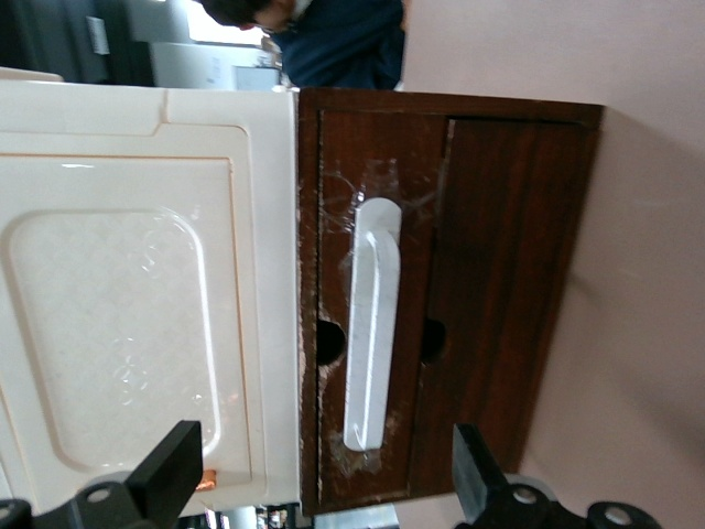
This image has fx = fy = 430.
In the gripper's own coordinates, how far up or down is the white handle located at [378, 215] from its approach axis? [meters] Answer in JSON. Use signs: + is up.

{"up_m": 0.068}

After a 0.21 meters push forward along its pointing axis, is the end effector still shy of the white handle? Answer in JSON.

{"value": false}

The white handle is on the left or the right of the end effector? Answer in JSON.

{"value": "right"}

